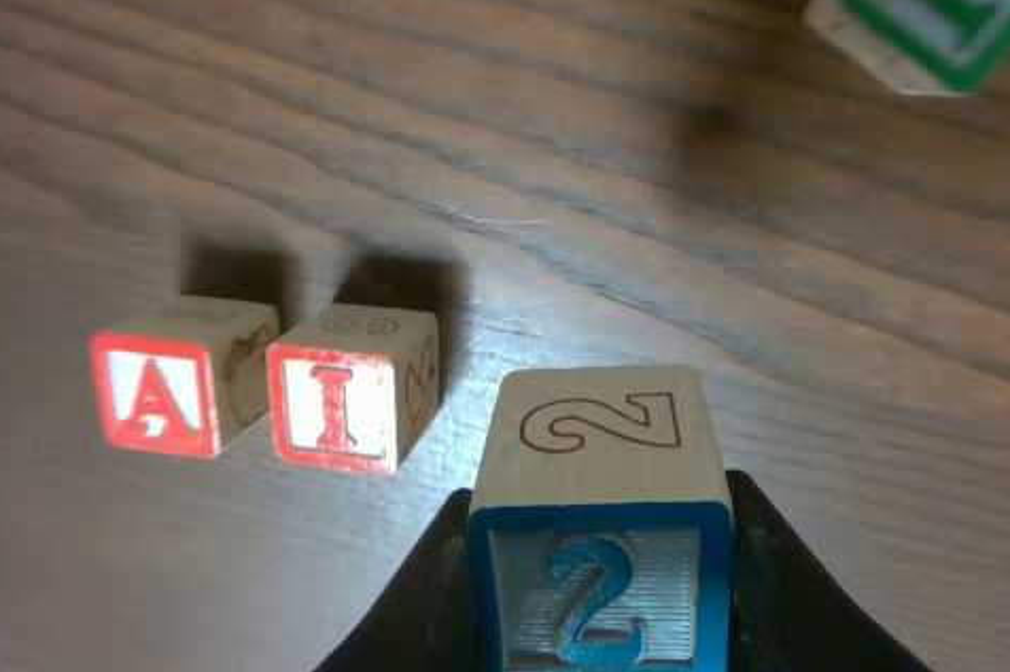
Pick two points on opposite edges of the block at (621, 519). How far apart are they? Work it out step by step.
Actual size ≈ 2.9 cm
Edges: (469, 518), (730, 520)
Apparent size = sqrt((730 - 469)^2 + (520 - 518)^2) = 261 px
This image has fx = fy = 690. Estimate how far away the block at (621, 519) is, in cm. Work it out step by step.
Depth = focal length * actual size / apparent size = 690 * 2.9 / 261 = 7.7 cm
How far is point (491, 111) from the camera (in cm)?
16.0
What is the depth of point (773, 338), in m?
0.17
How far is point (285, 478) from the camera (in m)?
0.20
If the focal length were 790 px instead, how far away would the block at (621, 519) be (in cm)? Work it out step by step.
Depth = focal length * actual size / apparent size = 790 * 2.9 / 261 = 8.8 cm
